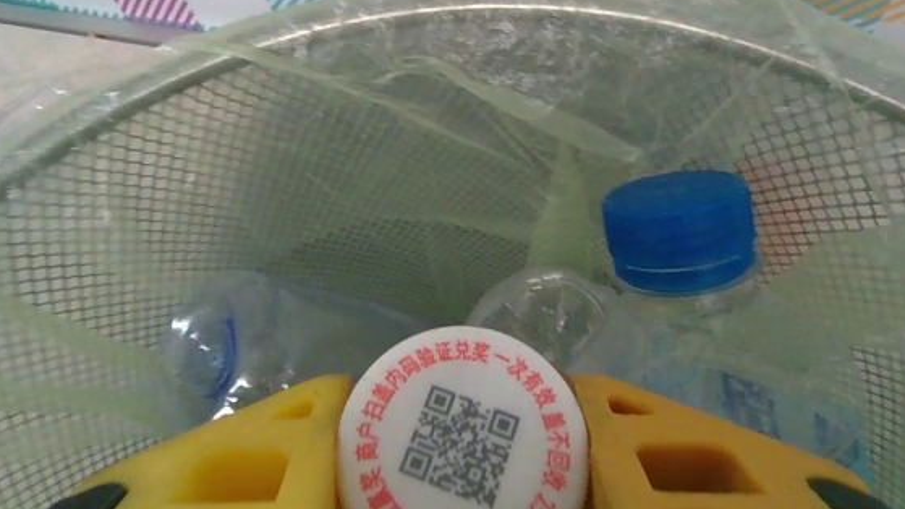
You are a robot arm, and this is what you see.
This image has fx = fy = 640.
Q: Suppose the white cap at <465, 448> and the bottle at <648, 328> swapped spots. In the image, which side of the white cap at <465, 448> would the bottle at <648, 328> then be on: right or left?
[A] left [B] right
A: [A]
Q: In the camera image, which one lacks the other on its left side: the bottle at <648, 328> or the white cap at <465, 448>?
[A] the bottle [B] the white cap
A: [B]
